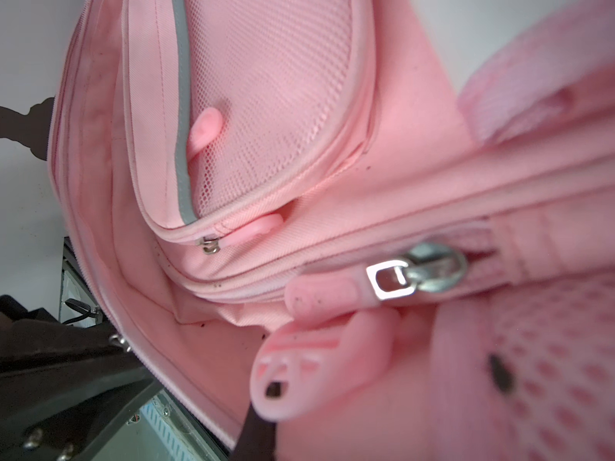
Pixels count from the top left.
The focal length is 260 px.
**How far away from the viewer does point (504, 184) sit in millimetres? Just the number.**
55

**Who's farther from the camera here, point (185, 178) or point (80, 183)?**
point (80, 183)

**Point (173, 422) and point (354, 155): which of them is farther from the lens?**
point (173, 422)

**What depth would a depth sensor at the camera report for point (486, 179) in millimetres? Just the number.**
56

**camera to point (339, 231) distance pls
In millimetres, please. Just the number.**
75

